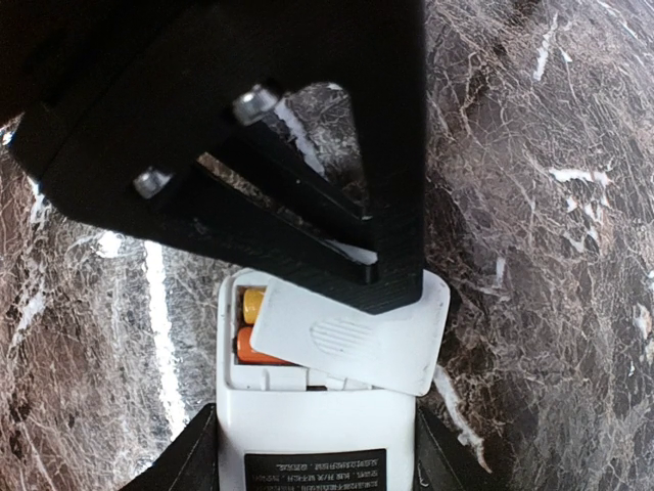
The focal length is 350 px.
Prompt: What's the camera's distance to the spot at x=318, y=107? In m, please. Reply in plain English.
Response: Around 0.127 m.

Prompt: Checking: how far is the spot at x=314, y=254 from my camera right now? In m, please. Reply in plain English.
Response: Roughly 0.074 m from the viewpoint.

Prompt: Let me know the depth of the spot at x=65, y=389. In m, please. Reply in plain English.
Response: Roughly 0.097 m.

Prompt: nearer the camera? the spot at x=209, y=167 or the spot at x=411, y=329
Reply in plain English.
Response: The spot at x=411, y=329 sits closer.

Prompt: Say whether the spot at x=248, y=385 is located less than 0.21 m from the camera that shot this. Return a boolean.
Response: true

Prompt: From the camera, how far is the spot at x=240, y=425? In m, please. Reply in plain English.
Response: I'd say 0.080 m.

